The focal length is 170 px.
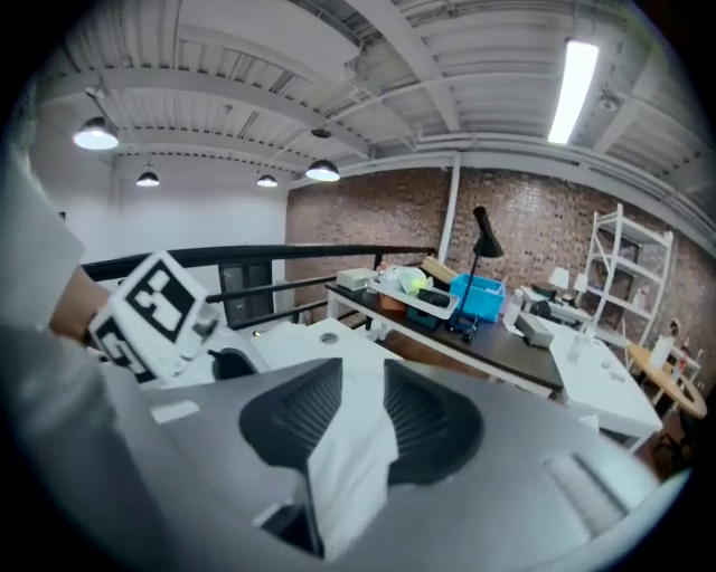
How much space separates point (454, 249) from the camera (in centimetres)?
243.8

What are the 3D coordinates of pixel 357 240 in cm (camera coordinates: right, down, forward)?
(-5.7, -85.2, 377.0)

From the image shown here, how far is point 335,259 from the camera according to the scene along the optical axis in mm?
4345

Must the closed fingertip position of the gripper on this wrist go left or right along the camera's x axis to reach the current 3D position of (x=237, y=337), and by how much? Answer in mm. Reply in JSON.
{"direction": "left", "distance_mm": 131}

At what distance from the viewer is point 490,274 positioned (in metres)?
2.110

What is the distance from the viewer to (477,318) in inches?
25.66

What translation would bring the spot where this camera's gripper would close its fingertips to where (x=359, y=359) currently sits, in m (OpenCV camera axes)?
(0.006, 0.167, 0.323)

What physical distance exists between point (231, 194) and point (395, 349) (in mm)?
5981

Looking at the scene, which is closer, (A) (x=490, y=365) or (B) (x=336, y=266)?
(A) (x=490, y=365)

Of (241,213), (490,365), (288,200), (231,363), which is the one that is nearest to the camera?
(231,363)

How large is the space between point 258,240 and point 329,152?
149.60 inches

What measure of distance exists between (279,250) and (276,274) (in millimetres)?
6374

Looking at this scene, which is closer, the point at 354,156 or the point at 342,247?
the point at 342,247

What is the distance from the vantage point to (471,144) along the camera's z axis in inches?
66.51

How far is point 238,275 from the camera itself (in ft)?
17.583

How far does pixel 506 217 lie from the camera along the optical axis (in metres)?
1.866

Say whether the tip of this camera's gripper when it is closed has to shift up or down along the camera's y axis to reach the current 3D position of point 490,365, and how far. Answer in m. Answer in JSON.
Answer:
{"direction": "down", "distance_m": 0.253}

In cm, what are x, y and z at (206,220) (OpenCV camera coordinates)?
(-456.0, -171.1, 382.6)

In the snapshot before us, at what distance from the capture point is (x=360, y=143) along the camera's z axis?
2826mm

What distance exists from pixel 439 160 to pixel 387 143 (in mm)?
1214

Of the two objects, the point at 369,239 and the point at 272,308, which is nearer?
the point at 369,239

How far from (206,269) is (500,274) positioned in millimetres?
7115

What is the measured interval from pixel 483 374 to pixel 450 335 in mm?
1301

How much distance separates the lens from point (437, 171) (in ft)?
7.921

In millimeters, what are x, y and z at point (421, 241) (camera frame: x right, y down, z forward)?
(1067, -634, 2806)

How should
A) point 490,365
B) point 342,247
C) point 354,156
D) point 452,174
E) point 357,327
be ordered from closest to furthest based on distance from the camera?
point 490,365
point 342,247
point 357,327
point 452,174
point 354,156

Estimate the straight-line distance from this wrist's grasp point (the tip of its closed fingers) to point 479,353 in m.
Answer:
0.611
